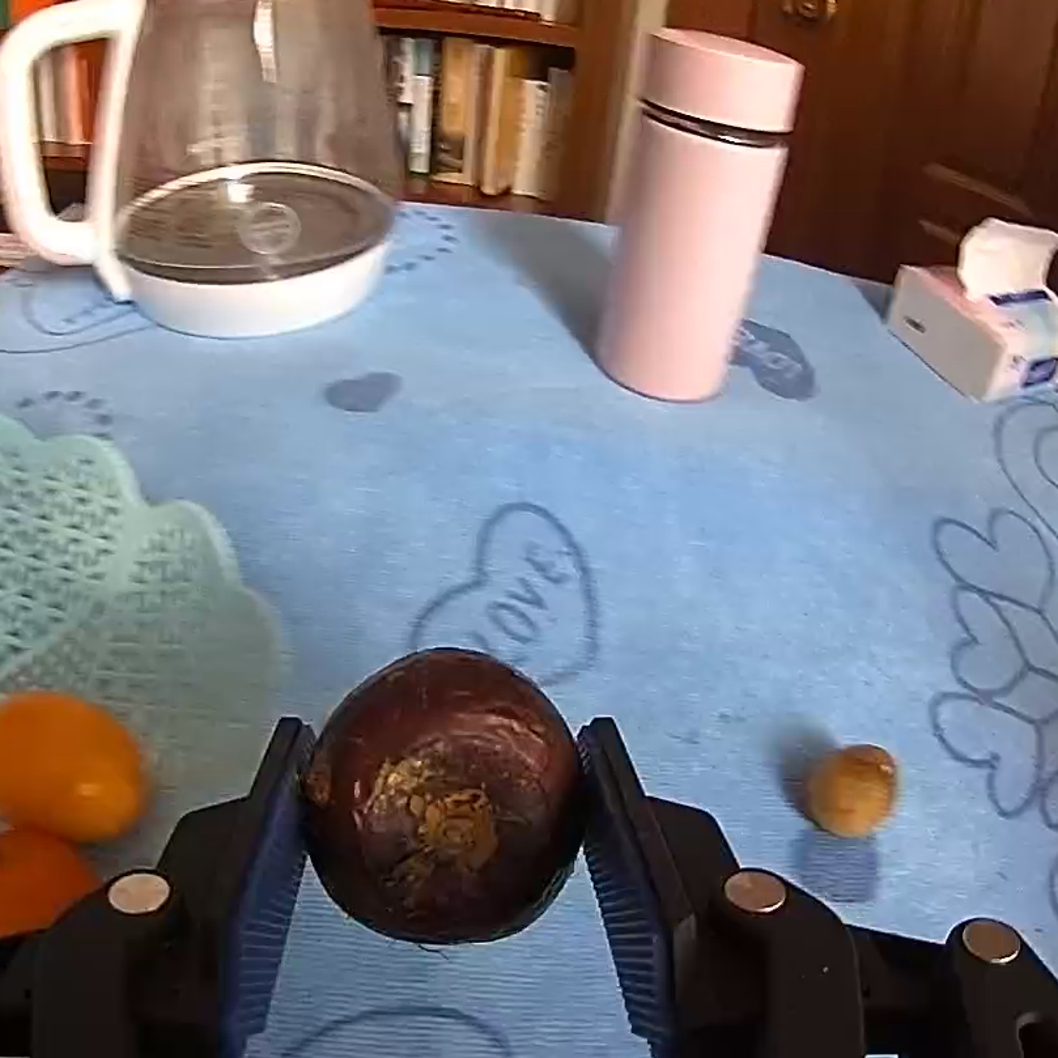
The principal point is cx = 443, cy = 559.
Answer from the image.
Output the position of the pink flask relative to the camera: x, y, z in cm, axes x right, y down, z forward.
[10.6, -16.7, 25.9]

